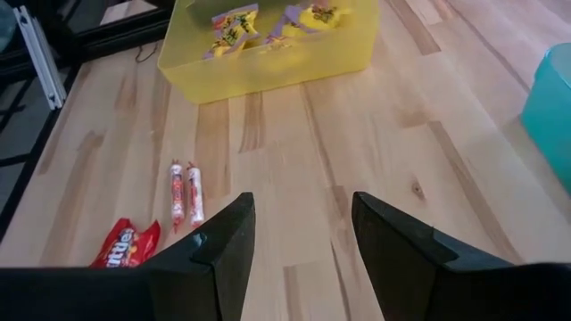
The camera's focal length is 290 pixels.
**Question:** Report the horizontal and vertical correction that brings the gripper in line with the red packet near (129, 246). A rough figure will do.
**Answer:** Left 15 centimeters, down 11 centimeters

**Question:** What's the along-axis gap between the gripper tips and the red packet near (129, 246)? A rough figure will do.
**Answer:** 13 centimeters

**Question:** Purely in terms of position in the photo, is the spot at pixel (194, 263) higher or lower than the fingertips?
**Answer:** Lower

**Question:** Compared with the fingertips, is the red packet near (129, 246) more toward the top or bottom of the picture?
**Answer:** Bottom

